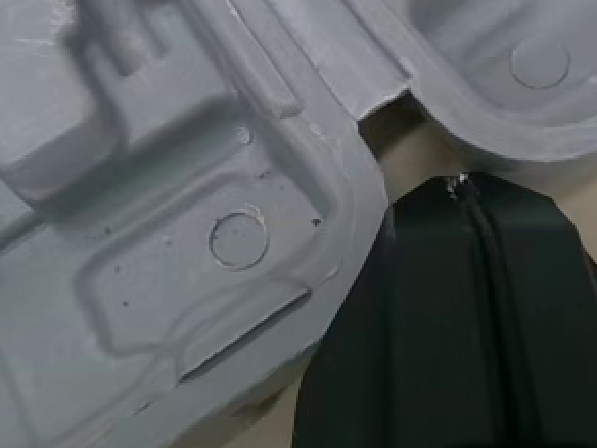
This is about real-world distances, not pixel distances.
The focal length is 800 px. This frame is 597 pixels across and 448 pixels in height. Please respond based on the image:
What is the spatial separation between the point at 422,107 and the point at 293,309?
2.8cm

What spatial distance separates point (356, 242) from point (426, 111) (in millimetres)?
18

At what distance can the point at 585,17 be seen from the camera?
0.107m

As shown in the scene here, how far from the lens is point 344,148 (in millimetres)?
94

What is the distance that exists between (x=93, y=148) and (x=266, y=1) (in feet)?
0.098

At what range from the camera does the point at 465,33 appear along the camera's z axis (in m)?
0.109

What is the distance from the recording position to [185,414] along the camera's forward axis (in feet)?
0.305

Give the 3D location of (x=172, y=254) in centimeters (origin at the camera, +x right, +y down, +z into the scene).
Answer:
(-1.6, 0.4, 10.8)

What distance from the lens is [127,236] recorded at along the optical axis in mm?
111

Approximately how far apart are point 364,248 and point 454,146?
17 mm

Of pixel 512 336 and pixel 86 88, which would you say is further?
pixel 86 88

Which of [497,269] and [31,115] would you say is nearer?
[497,269]

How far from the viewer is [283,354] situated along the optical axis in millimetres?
92

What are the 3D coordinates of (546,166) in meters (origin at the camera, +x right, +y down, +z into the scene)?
(0.030, -0.007, 0.095)

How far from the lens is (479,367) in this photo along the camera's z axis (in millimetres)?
62

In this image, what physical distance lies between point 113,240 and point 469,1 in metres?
0.059

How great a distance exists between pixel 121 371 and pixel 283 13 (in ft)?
0.161

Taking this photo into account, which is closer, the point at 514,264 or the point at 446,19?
the point at 514,264

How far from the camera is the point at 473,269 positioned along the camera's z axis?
7.0cm

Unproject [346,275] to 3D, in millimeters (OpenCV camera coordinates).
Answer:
(6, 6, 92)

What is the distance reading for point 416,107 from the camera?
0.322 ft
